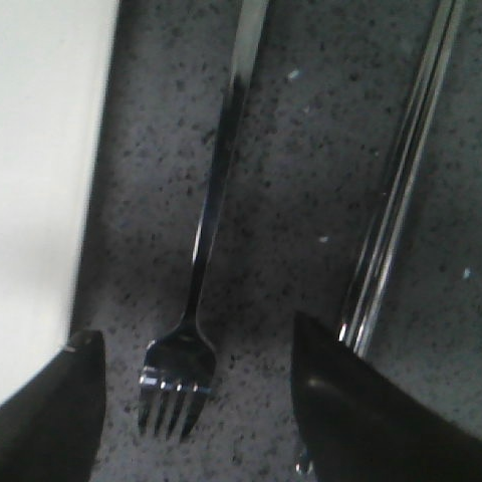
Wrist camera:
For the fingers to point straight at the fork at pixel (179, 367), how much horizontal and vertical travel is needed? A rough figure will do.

left by 1 cm, down by 3 cm

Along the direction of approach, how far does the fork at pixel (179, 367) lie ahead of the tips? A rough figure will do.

about 5 cm

